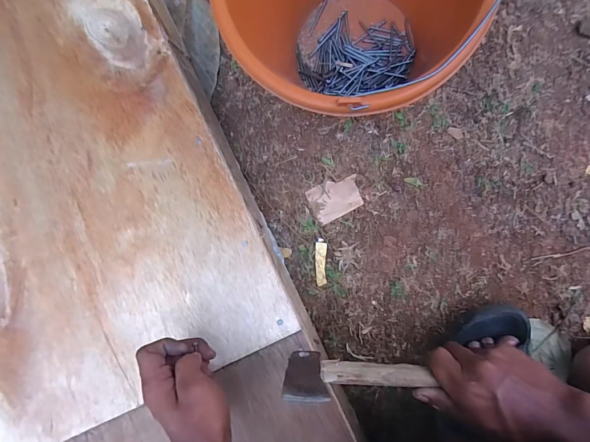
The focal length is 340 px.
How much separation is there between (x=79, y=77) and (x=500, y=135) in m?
0.534

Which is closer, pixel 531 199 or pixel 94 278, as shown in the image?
pixel 531 199

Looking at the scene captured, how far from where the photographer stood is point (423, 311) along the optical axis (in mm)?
428

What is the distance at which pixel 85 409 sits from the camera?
1.440 feet

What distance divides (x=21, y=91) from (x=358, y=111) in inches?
17.07

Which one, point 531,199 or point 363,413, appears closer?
point 531,199

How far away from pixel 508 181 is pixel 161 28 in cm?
47.7

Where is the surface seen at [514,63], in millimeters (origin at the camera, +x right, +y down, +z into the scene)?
(285, -205, 406)

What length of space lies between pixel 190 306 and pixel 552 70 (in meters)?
0.544

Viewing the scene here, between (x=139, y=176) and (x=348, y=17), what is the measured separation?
33.5cm

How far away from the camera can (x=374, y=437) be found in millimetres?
444

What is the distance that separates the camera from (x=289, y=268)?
46.7 cm

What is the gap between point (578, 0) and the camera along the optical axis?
0.394 m

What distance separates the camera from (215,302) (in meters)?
0.415

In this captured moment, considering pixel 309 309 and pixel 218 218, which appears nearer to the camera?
pixel 218 218

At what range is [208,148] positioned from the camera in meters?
0.418

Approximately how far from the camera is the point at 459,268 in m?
0.419

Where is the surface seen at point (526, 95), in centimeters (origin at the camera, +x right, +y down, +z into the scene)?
(29.9, -16.2, 40.2)

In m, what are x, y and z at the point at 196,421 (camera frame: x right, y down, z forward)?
(-0.089, 0.185, 0.323)

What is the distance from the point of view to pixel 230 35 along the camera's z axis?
0.304 meters

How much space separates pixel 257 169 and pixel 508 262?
0.357m
